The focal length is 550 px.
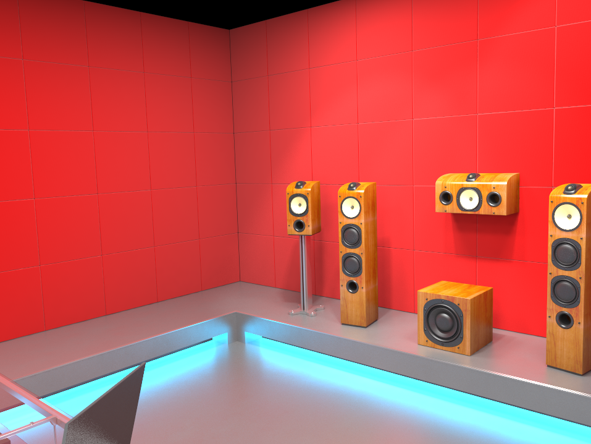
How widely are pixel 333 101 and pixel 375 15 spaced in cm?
75

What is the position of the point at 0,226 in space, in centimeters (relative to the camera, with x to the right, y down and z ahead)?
(-208, 3, 385)

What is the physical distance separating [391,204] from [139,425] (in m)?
2.42

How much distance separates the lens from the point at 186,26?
4950mm

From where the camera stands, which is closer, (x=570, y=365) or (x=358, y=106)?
(x=570, y=365)

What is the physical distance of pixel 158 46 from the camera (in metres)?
4.74

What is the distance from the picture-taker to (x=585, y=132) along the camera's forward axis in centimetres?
336

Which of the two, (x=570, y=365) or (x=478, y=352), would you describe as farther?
(x=478, y=352)

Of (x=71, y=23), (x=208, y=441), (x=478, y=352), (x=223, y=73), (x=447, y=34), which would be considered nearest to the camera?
(x=208, y=441)

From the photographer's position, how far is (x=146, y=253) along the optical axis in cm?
476

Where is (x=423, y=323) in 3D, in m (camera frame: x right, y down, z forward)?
(0.83, 0.66, 3.55)

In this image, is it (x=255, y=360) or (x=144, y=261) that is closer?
(x=255, y=360)

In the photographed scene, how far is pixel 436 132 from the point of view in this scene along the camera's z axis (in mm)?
4008

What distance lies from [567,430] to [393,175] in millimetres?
2115

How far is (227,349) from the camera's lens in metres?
4.35

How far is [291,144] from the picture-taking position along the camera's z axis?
4958mm

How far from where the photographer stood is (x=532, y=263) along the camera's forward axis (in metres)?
3.66

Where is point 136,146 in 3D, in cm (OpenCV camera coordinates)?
(-135, -64, 463)

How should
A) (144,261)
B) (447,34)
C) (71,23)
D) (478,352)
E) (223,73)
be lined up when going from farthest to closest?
(223,73) > (144,261) > (71,23) > (447,34) > (478,352)

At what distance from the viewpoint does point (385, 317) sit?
4.22 metres

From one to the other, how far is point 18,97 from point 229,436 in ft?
9.08

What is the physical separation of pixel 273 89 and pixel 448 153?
1826 millimetres

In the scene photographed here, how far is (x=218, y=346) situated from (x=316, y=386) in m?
1.12
